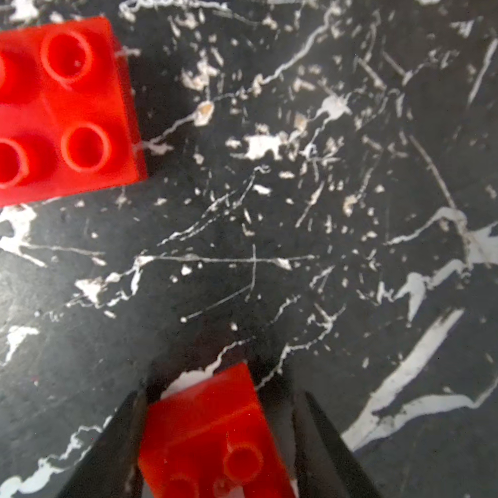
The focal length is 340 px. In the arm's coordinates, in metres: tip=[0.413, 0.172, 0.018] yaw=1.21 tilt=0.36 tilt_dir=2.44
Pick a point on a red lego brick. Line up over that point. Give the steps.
Red lego brick: at (209, 449)
Where the gripper would land: (222, 410)
Error right in the picture ≈ -0.004 m
Error up in the picture ≈ 0.000 m
Picture right, in the arm's axes = (cos(yaw), sin(yaw)) = (cos(1.21), sin(1.21)) = (0.353, 0.936)
Picture up, in the arm's axes = (-sin(yaw), cos(yaw)) = (-0.936, 0.353)
Move = error right × picture right + error up × picture up = -0.004 × (0.353, 0.936) + 0.000 × (-0.936, 0.353) = (-0.001, -0.004) m
New position = tip + move = (0.413, 0.172) + (-0.001, -0.004) = (0.412, 0.168) m
Length of the move = √((-0.001)² + (-0.004)²) = 0.004 m
Lined up before moving (within 0.02 m)? 0.004 < 0.02, so yes
